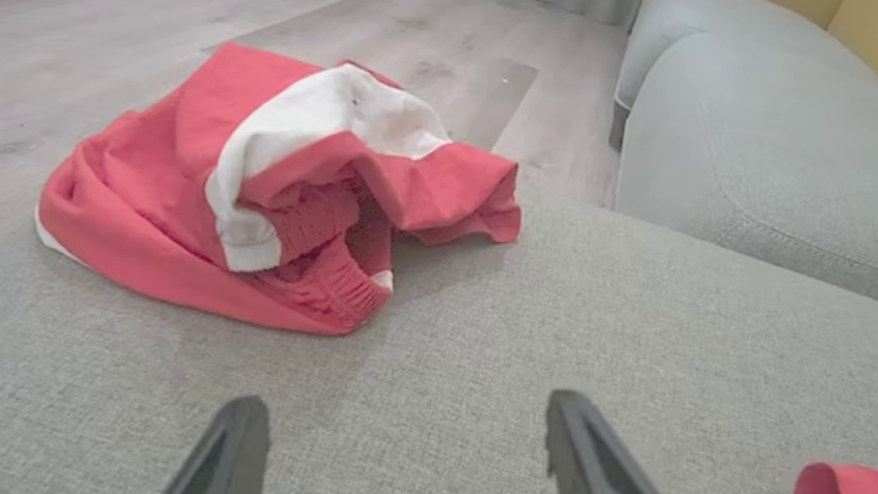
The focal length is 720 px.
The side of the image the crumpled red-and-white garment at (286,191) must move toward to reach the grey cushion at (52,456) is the left.
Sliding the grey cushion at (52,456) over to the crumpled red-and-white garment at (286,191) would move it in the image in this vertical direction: up.
